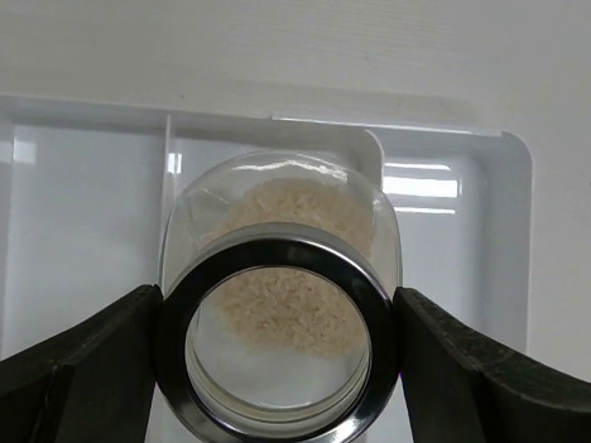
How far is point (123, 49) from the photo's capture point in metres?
0.258

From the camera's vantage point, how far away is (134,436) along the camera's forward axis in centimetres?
11.7

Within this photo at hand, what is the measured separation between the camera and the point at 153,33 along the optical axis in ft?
0.857

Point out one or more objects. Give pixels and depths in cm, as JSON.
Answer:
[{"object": "white divided tray", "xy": [499, 236], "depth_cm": 27.7}]

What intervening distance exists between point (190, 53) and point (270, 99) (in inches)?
1.89

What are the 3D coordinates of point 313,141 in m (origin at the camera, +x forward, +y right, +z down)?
(0.257, 0.010, -0.041)

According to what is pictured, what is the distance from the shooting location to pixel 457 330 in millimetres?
106

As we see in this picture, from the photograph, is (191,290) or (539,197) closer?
(191,290)

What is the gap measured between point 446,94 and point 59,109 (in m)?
0.205

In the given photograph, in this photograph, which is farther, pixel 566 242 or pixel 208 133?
pixel 566 242

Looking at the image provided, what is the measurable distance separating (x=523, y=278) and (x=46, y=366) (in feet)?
0.784

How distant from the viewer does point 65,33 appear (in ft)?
0.834

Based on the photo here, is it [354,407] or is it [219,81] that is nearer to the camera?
[354,407]

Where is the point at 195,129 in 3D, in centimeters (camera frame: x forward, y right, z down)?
(24.8, -5.0, -4.6)

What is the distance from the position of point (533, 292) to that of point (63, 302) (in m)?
0.260

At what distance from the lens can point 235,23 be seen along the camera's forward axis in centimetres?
26.8

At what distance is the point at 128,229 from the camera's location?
25.2 cm

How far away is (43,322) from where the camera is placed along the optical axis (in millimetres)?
244
